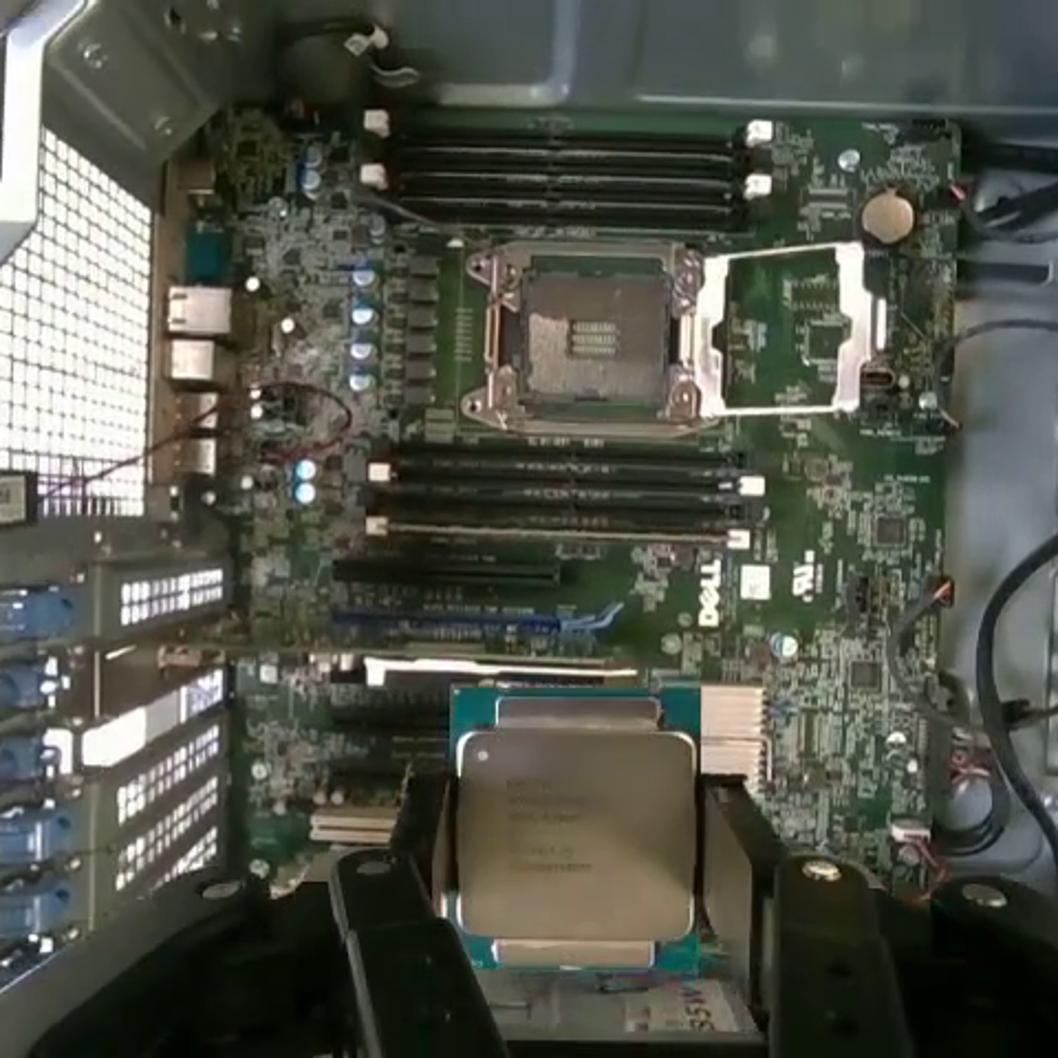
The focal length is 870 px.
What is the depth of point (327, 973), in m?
0.104
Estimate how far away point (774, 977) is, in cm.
8.8
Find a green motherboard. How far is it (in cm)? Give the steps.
Location: (598, 419)
Edge pixels: (234, 497), (942, 497)
Span in the image = 942 - 234 = 708 px
Actual span ≈ 28.6 cm
Depth = focal length * actual span / span in the image = 870 * 28.6 / 708 = 35.1 cm
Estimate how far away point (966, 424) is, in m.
0.362
